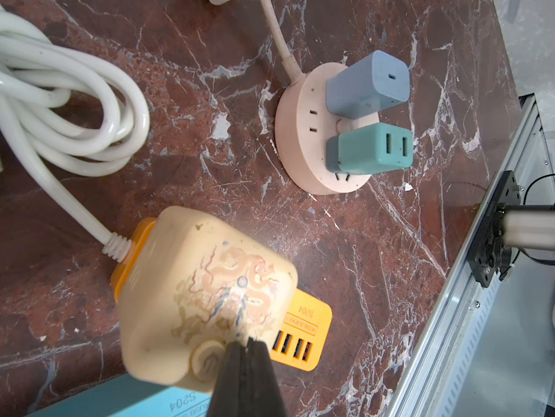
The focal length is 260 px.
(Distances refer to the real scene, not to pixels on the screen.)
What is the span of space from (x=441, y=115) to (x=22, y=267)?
467mm

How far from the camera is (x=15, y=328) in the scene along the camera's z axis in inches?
4.72

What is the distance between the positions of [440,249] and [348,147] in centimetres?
26.9

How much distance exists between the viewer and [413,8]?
34.5 cm

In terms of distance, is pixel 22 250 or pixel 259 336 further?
pixel 22 250

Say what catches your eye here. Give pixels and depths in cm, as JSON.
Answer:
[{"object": "orange socket", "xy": [305, 335], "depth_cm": 19.9}, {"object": "cream plug", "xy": [199, 283], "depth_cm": 8.6}]

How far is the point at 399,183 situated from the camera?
0.327 meters

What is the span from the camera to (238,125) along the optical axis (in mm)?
199

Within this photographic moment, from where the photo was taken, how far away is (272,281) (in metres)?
0.103

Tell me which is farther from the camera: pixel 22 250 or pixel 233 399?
pixel 22 250

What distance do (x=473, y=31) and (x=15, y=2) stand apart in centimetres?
57.0

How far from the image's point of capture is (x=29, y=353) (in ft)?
0.403

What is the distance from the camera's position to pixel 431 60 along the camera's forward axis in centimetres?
37.1

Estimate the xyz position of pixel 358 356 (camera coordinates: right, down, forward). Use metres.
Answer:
(0.082, 0.144, 0.281)

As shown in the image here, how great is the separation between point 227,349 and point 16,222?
13.0cm

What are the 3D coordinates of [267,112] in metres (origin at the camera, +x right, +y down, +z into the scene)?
(-0.009, -0.074, 0.215)

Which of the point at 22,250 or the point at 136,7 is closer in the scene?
the point at 22,250

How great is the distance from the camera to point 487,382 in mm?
457
